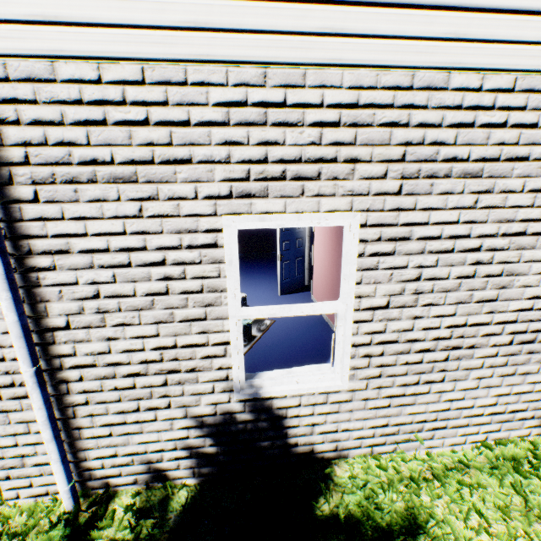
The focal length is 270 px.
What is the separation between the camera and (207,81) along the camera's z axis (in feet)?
5.67

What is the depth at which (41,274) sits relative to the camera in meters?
1.94

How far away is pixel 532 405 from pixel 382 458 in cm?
169

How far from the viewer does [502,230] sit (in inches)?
88.4

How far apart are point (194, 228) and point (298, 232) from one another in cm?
574

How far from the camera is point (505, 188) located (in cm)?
215

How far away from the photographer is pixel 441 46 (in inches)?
71.7

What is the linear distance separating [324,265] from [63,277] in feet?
15.9

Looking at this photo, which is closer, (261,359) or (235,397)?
(235,397)

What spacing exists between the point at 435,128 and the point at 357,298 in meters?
1.39

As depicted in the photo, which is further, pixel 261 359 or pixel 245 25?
pixel 261 359

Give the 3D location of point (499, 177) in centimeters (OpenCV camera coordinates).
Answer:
(179, -72, 212)

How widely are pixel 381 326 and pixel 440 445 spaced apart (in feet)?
5.42

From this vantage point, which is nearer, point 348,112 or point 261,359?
point 348,112

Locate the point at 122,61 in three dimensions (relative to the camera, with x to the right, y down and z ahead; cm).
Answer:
(-90, -128, 165)

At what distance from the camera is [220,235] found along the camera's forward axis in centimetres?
200

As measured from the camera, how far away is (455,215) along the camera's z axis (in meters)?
2.16

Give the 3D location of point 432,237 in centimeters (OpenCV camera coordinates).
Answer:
(131, -26, 219)

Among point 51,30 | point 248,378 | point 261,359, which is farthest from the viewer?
point 261,359

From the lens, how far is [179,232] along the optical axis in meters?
1.96

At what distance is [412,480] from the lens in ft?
8.32

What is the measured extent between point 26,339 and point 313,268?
575 cm

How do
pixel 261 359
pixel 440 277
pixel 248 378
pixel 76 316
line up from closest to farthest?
pixel 76 316 → pixel 440 277 → pixel 248 378 → pixel 261 359
